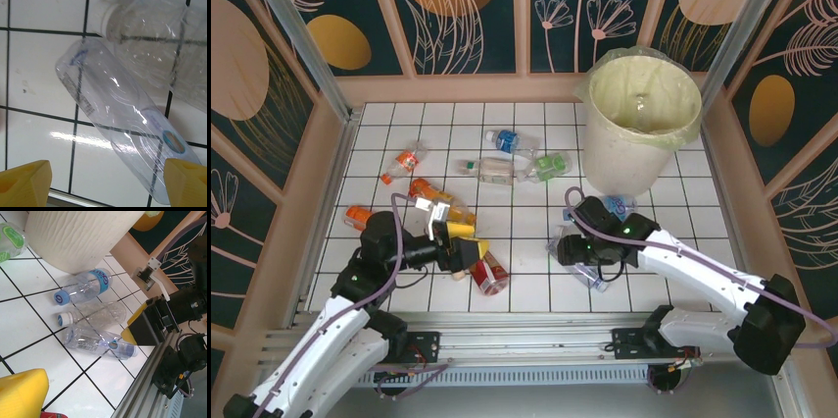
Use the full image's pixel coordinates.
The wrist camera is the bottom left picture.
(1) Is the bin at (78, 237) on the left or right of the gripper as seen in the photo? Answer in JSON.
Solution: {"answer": "left"}
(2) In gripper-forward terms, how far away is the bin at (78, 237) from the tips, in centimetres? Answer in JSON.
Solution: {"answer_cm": 38}
